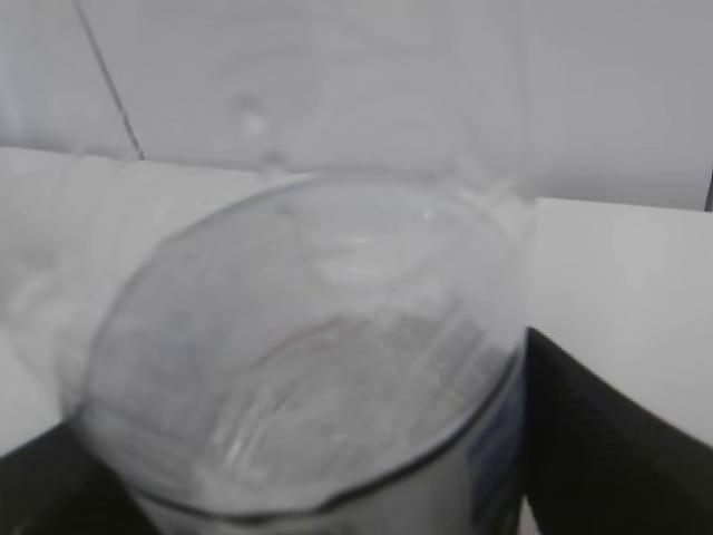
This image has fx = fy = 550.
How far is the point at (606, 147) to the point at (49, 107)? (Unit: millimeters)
457 millimeters.

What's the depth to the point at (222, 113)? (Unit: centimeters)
40.5 centimeters.

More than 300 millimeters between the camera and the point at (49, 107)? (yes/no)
Yes.

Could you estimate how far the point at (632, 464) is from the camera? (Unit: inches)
2.8 inches.

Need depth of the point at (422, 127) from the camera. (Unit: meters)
0.342 meters.

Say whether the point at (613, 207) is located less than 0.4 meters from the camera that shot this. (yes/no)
Yes.

